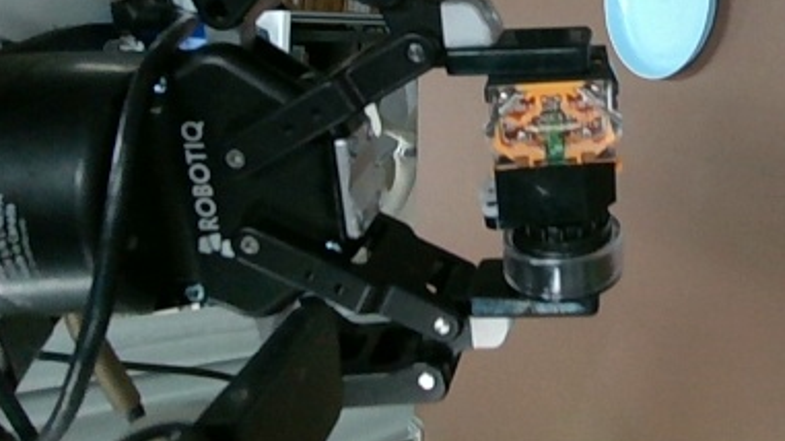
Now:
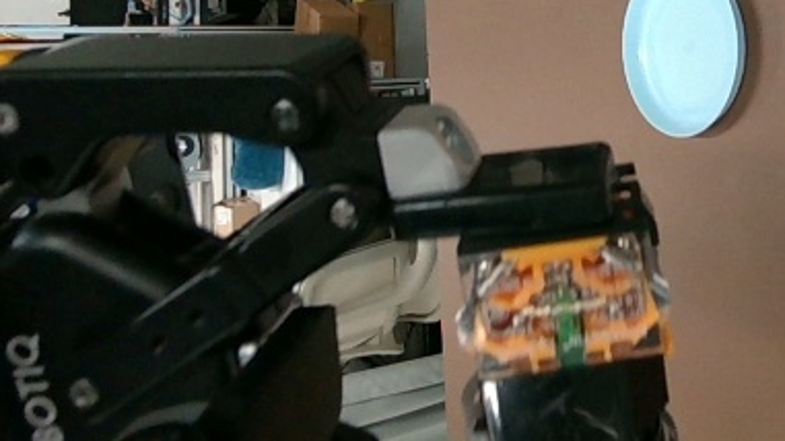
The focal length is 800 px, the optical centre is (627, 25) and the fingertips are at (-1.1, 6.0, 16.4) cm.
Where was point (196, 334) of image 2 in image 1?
[314, 124]
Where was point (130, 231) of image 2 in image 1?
[263, 59]
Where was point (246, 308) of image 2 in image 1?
[348, 109]
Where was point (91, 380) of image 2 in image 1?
[240, 150]
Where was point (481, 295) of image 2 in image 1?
[500, 113]
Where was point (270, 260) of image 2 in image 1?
[366, 80]
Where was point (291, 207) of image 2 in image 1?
[380, 47]
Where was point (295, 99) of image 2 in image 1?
out of view
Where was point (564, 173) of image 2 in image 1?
[559, 40]
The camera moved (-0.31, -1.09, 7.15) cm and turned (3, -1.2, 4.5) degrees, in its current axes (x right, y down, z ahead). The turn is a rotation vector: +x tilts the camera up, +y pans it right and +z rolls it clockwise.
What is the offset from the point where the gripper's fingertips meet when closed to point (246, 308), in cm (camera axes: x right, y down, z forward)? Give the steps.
Same point in image 1: (348, 109)
Lens distortion: small
Without the rotation = (348, 109) rotated by (-3, 1.2, -4.5) degrees = (374, 172)
Disparity in y = 172 - 308 = -136 px
Pixels from centre = 172 - 25 = 147 px
Depth = (focal length × move down - pixels from centre × move ahead) / disparity = (800 × (-1.09) - 147 × 7.15) / (-136) = (-872 - 1051.05) / (-136) = -1923.05 / (-136) = 14.1 cm
Right of the camera = (x - centre x) × depth / focal length = (246 - 627) × 14.1 / 800 = -6.7 cm
Down from the camera = (y - centre y) × depth / focal length = (308 - 25) × 14.1 / 800 = 5.0 cm
Offset = (right, down, depth) - fingertips = (-6.7, 5.0, 14.1) - (-1.1, 6.0, 16.4) = (-5.6, -1.0, -2.3) cm
Is that point where the fingertips would close? no
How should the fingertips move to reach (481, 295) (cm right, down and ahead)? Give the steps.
Same point in image 1: (500, 113)
Lens distortion: small
Without the rotation = (500, 113) rotated by (-3, 1.2, -4.5) degrees = (525, 164)
Disparity in y = 164 - 295 = -131 px
Pixels from centre = 164 - 25 = 139 px
Depth = (focal length × move down - pixels from centre × move ahead) / disparity = (800 × (-1.09) - 139 × 7.15) / (-131) = (-872 - 993.85) / (-131) = -1865.85 / (-131) = 14.2 cm
Right of the camera = (x - centre x) × depth / focal length = (481 - 627) × 14.2 / 800 = -2.6 cm
Down from the camera = (y - centre y) × depth / focal length = (295 - 25) × 14.2 / 800 = 4.8 cm
Offset = (right, down, depth) - fingertips = (-2.6, 4.8, 14.2) - (-1.1, 6.0, 16.4) = (-1.5, -1.2, -2.2) cm
Is that point where the fingertips would close? maybe
